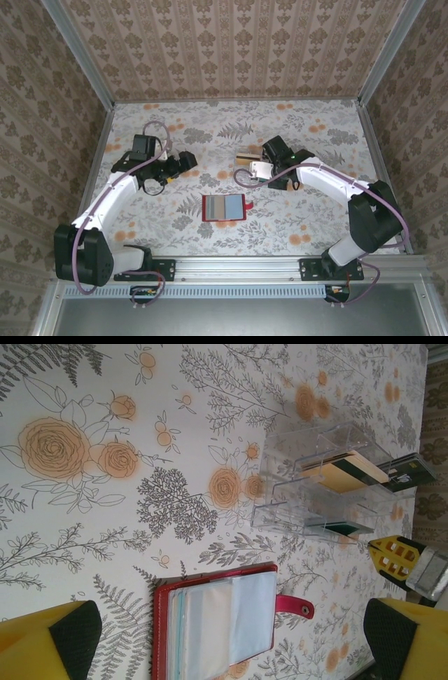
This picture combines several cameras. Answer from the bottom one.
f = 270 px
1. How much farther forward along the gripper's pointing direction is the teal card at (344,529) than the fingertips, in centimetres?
23.7 centimetres or so.
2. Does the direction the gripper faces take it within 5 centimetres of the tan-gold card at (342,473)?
No.
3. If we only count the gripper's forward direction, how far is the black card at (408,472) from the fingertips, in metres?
Approximately 0.233 metres.
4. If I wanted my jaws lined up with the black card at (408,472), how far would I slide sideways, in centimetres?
Best guess: 20.7 centimetres to the right.
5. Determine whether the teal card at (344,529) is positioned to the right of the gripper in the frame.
Yes.
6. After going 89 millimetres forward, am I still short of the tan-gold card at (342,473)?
Yes.
